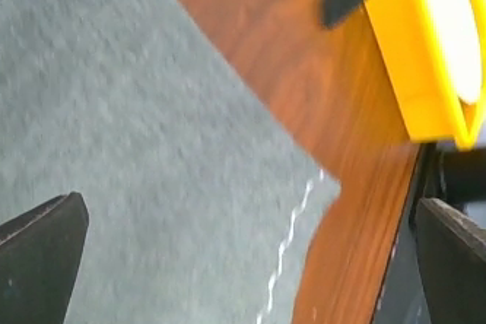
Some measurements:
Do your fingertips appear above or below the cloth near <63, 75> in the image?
below
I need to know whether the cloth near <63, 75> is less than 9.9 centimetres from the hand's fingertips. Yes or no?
no
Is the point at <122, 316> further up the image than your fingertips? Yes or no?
no
